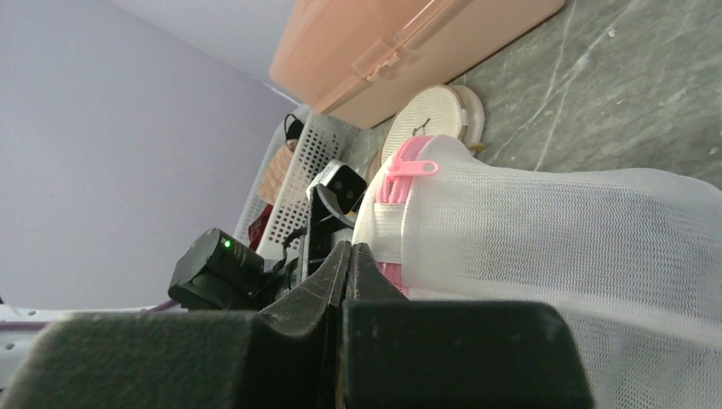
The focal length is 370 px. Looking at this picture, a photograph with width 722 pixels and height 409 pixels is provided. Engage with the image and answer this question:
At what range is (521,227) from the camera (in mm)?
144

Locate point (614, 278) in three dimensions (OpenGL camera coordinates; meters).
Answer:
(0.091, -0.028, -0.135)

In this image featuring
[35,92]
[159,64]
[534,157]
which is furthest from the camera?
[159,64]

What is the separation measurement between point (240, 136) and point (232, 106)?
84 mm

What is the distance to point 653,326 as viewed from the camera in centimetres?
13.0

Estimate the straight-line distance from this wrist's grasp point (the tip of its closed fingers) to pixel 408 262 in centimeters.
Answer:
2.3

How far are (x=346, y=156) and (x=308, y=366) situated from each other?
71.4 cm

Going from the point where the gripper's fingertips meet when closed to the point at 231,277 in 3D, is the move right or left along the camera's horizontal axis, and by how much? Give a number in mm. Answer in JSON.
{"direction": "left", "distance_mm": 109}

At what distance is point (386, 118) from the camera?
2.140ft

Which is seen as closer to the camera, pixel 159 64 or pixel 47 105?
pixel 47 105

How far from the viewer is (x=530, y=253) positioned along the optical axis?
0.467 feet

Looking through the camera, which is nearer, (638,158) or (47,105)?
(638,158)

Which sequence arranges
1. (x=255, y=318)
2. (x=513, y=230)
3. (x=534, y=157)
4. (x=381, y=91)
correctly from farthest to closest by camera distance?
(x=381, y=91) → (x=534, y=157) → (x=513, y=230) → (x=255, y=318)

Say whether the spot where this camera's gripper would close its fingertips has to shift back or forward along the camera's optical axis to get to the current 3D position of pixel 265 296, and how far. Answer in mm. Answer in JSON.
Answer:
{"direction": "forward", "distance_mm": 182}

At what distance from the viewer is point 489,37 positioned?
0.44 meters

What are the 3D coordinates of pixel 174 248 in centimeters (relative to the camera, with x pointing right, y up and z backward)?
(-42.7, -10.1, -81.3)

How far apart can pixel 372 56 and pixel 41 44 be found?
73.7 cm

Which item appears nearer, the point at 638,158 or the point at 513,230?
the point at 513,230

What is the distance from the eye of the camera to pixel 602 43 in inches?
13.42

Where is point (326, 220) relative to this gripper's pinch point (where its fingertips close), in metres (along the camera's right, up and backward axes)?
(-0.026, 0.005, -0.139)

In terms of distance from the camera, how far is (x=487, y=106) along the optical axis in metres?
0.45

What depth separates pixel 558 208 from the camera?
14.3 cm

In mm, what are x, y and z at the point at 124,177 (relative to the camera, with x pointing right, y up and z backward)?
(-522, 54, -787)

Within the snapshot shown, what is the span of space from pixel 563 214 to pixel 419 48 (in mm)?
379

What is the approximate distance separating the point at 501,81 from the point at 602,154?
180 millimetres

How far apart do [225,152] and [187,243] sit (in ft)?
0.78

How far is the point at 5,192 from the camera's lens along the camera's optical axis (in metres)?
0.68
